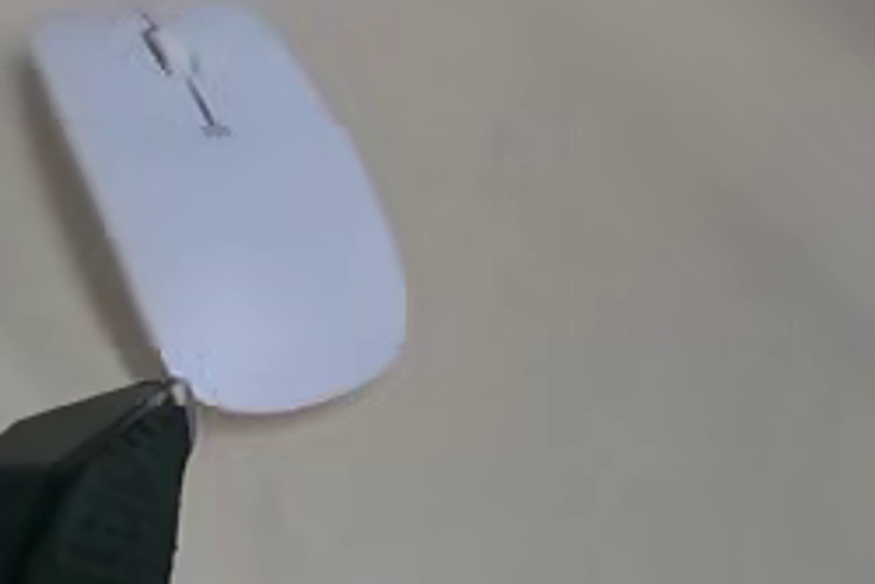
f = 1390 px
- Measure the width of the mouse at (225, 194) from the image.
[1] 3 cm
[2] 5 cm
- [2] 5 cm
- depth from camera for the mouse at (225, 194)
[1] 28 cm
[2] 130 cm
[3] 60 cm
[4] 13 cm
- [1] 28 cm
